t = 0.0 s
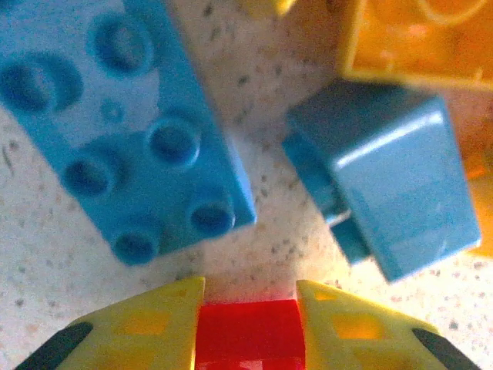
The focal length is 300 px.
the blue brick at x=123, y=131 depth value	5.1 cm.
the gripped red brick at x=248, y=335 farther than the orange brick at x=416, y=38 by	3.6 cm.
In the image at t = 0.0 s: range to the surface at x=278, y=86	7.0 cm.
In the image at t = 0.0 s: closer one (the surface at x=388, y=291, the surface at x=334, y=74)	The surface at x=334, y=74.
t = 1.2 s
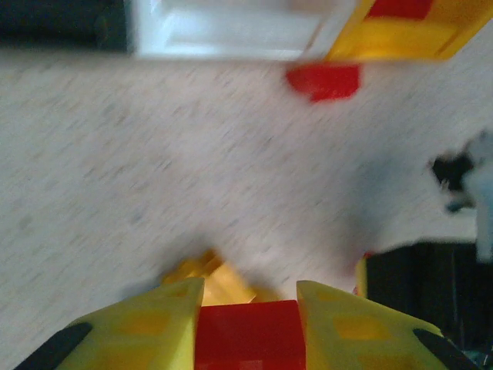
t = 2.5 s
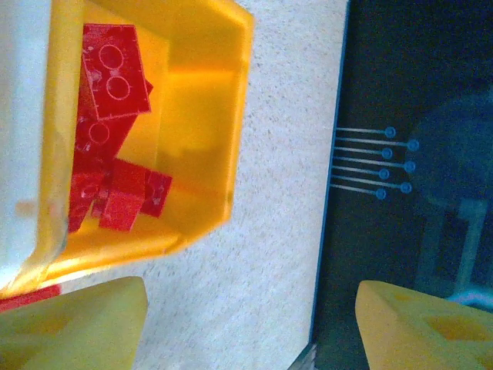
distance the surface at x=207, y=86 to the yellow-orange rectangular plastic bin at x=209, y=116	2.2 cm.
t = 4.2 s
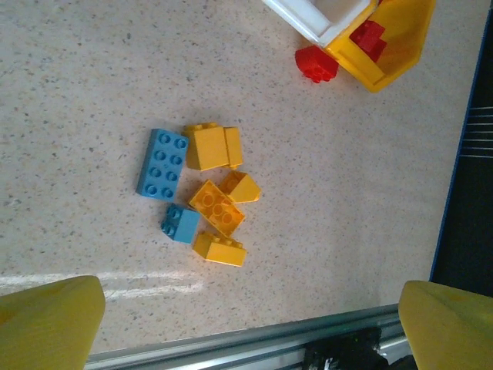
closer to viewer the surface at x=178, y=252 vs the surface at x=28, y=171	The surface at x=28, y=171.
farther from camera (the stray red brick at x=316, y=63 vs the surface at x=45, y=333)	The stray red brick at x=316, y=63.
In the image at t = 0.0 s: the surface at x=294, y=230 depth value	8.9 cm.
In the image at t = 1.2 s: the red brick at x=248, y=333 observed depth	8.6 cm.
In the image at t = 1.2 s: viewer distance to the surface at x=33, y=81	17.1 cm.
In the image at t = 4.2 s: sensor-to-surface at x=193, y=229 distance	29.0 cm.
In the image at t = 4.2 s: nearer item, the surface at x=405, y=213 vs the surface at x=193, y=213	The surface at x=193, y=213.
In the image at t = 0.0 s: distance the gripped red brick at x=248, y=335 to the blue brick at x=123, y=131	6.5 cm.
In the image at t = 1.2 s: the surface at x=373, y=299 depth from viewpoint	22.4 cm.
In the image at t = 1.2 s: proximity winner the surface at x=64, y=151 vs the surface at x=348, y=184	The surface at x=64, y=151.
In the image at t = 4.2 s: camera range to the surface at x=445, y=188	66.2 cm.
